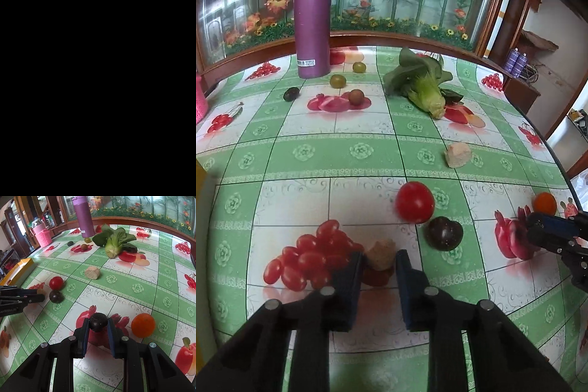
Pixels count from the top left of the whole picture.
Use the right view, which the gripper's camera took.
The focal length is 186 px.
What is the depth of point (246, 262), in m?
0.114
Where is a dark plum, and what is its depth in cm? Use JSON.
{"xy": [444, 233], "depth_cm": 12.4}
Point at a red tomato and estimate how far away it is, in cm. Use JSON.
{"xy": [415, 202], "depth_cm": 12.9}
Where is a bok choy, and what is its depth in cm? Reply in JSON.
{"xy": [423, 83], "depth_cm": 20.3}
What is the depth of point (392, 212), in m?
0.149
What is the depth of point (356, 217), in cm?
14.3
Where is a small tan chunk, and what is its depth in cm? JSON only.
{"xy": [381, 254], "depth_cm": 11.7}
